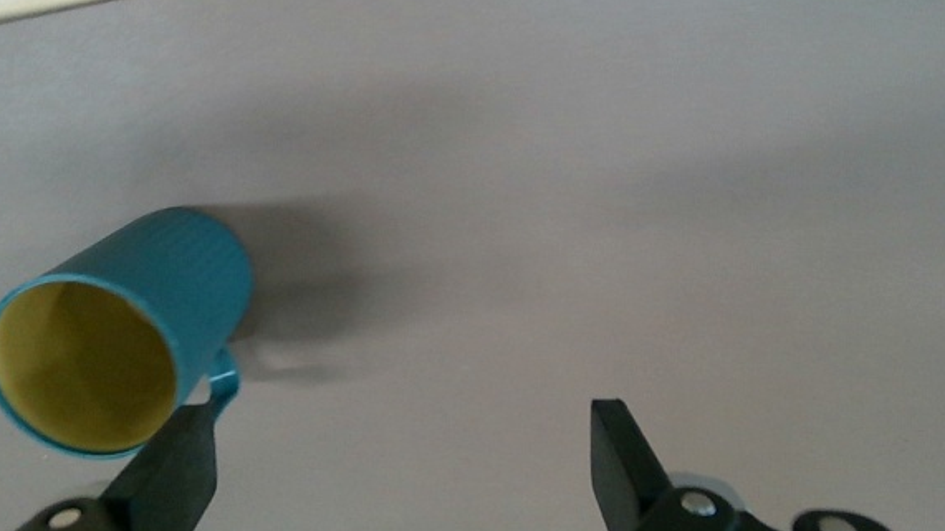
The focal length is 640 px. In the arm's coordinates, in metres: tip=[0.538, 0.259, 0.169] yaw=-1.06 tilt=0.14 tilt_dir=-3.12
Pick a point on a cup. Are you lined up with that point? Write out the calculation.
Cup: at (98, 346)
Going straight down, the gripper lands at: (442, 221)
Offset right in the picture ≈ -0.162 m
Offset up in the picture ≈ -0.050 m
Picture right, in the arm's axes = (cos(yaw), sin(yaw)) = (cos(-1.06), sin(-1.06)) = (0.489, -0.872)
Picture up, in the arm's axes = (-sin(yaw), cos(yaw)) = (0.872, 0.489)
Move = offset right · picture right + offset up · picture up = -0.162 · (0.489, -0.872) + (-0.050) · (0.872, 0.489) = (-0.123, 0.117) m
New position = tip + move = (0.538, 0.259) + (-0.123, 0.117) = (0.415, 0.376) m
Distance to move = √((-0.123)² + 0.117²) = 0.170 m
Lined up (within 0.02 m)? 0.170 ≥ 0.02, so no
